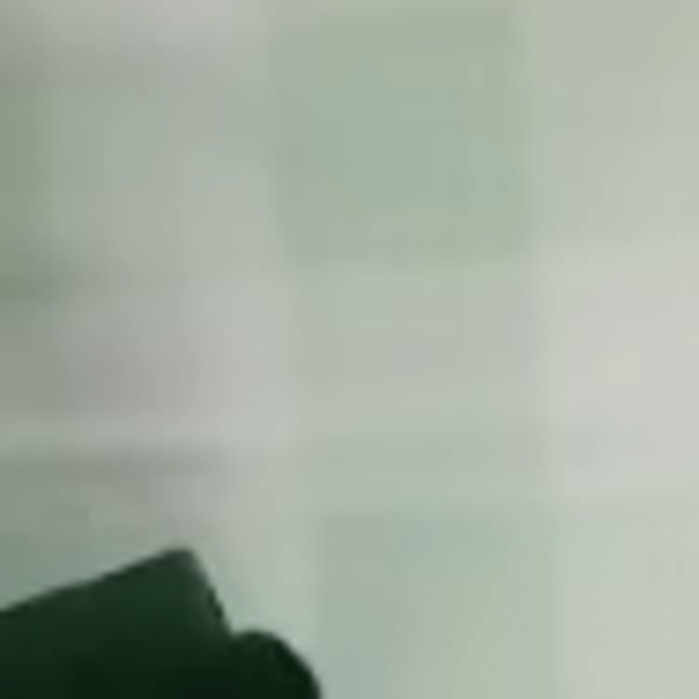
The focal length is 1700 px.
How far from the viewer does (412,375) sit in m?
0.270

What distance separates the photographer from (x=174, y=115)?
0.273 m

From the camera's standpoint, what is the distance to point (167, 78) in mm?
273

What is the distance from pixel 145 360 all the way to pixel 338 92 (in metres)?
0.052

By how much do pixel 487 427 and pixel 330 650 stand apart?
0.044 metres

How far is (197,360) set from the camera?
27.5 cm

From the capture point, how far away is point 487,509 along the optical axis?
0.270 metres

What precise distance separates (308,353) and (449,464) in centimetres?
2.8

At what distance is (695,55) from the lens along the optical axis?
263 mm

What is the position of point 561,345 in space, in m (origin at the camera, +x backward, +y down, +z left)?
(-0.267, 0.000, -0.032)

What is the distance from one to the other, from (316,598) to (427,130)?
3.00 inches

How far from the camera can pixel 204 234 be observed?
0.274m

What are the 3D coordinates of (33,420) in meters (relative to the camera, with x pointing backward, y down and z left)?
(-0.280, 0.012, 0.052)

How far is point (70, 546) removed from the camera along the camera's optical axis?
28.1cm

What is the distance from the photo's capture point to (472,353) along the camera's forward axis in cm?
26.9

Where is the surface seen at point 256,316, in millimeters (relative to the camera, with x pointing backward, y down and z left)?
(-273, -5, 15)

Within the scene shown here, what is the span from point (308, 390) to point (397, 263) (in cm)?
2.4

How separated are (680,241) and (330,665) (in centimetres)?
8.6
